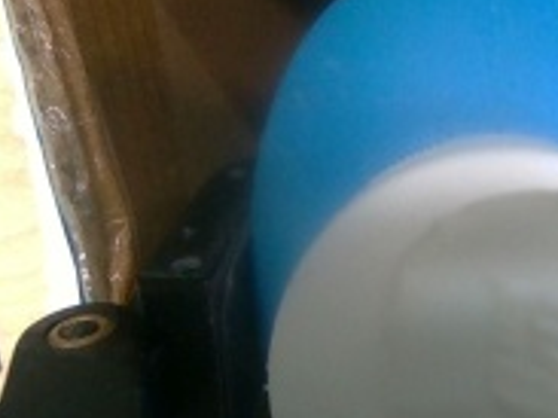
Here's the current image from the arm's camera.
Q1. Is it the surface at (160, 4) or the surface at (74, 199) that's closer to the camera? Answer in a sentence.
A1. Between the surface at (160, 4) and the surface at (74, 199), the one closer to the camera is the surface at (74, 199).

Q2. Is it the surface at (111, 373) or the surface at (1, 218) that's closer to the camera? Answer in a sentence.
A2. Between the surface at (111, 373) and the surface at (1, 218), the one closer to the camera is the surface at (111, 373).

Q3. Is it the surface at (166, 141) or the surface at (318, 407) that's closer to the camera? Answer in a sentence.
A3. Between the surface at (166, 141) and the surface at (318, 407), the one closer to the camera is the surface at (318, 407).

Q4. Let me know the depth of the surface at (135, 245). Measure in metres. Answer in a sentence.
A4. The estimated depth of the surface at (135, 245) from the camera is 0.078 m.

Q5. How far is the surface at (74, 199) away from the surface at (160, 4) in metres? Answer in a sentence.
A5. The surface at (74, 199) and the surface at (160, 4) sit about 0.043 m from each other.

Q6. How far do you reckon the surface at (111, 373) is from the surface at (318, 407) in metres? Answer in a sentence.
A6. A straight line from the surface at (111, 373) to the surface at (318, 407) would be 0.021 m long.

